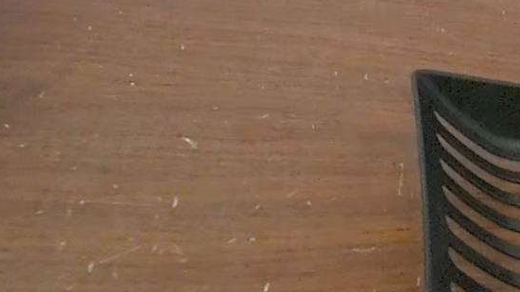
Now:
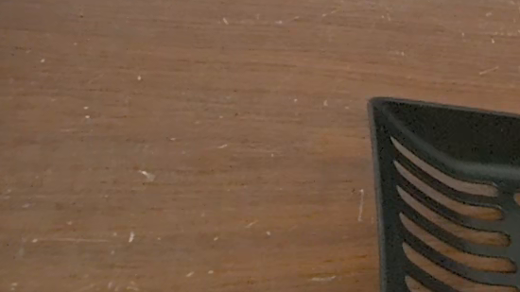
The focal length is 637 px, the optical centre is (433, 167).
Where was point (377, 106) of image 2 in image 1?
[420, 78]
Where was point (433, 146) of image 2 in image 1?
[475, 122]
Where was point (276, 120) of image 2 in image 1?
[317, 93]
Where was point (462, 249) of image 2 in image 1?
[504, 226]
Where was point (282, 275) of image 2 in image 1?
[322, 245]
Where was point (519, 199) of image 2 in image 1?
out of view
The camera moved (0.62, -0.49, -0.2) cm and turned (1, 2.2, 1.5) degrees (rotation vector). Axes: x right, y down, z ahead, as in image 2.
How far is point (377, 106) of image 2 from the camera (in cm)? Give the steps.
Same point in image 1: (420, 78)
Lens distortion: small, but non-square pixels can throw off triangulation
Estimated depth ≈ 23.9 cm
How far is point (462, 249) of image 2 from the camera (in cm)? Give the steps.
Same point in image 1: (504, 226)
Lens distortion: small, but non-square pixels can throw off triangulation
Estimated depth ≈ 23.8 cm
